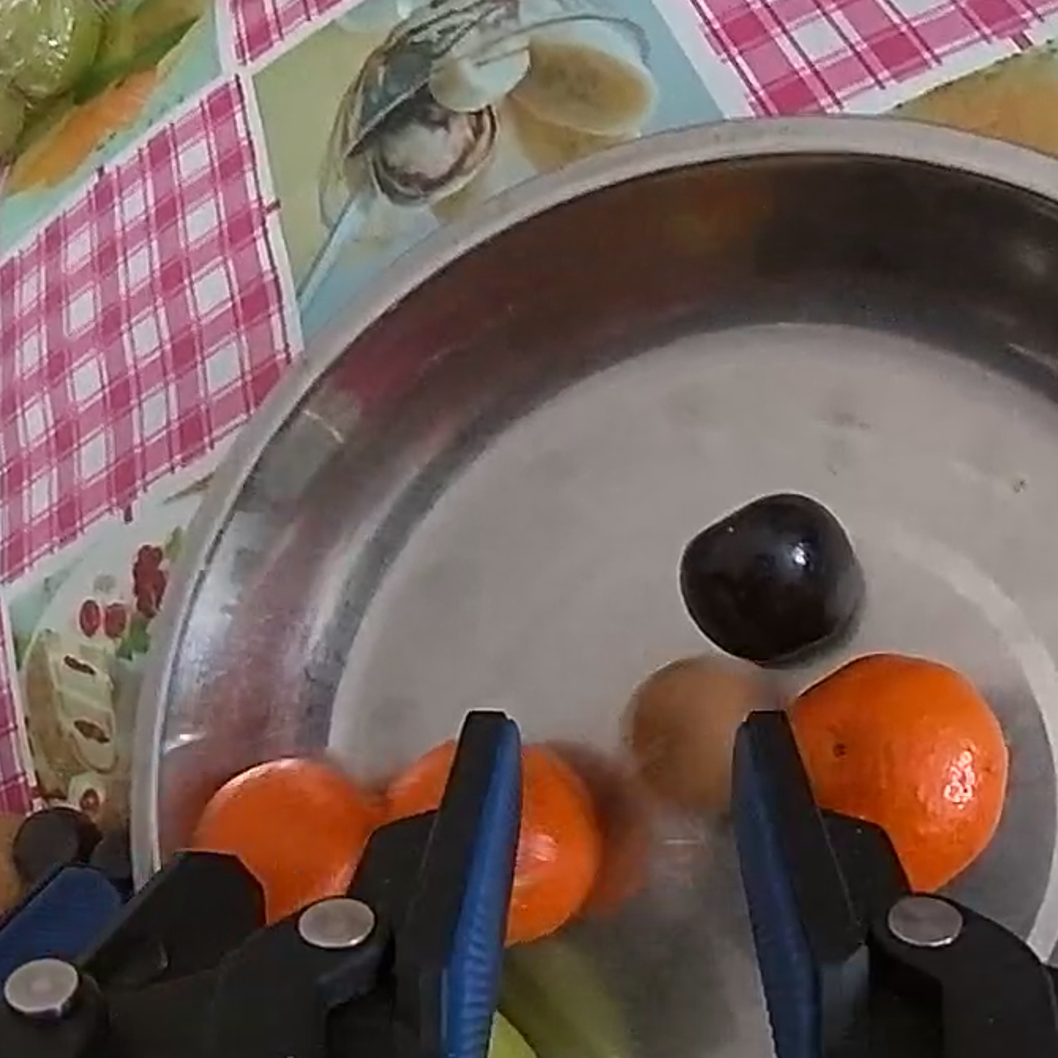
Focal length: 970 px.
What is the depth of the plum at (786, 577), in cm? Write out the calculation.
Real size ≈ 2.9 cm
Edges: (697, 627), (850, 542)
Size in the image = √((850 − 697)² + (627 − 542)²) = 175 px
Distance = focal length × real size / size in the image = 970 × 2.9 / 175 = 16.1 cm
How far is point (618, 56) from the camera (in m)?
0.22
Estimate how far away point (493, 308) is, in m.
0.18
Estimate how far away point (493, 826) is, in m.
0.10
